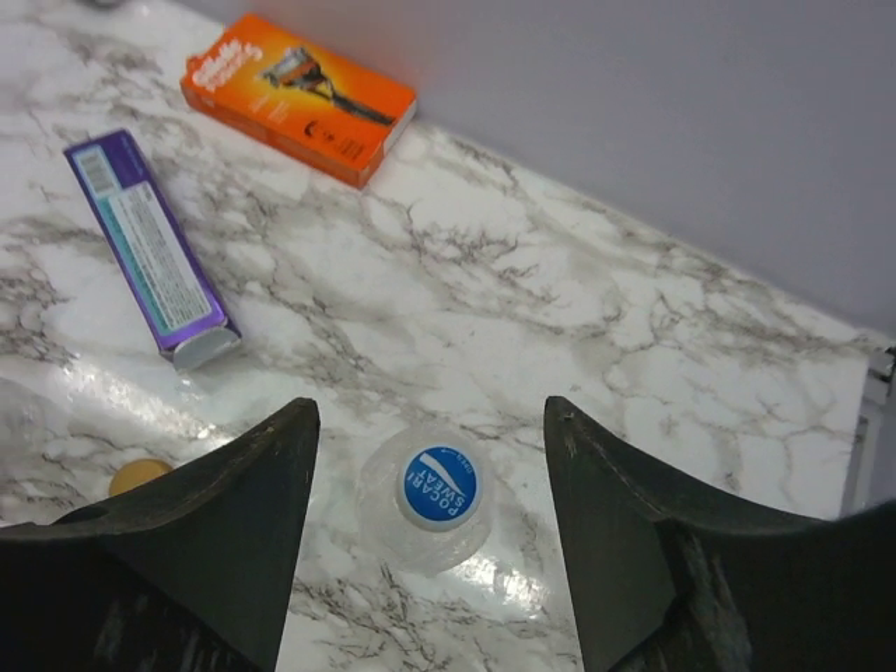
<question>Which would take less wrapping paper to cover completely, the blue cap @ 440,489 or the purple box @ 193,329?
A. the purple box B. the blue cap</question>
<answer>B.</answer>
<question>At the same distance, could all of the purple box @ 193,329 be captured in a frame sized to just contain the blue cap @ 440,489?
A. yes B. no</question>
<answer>B.</answer>
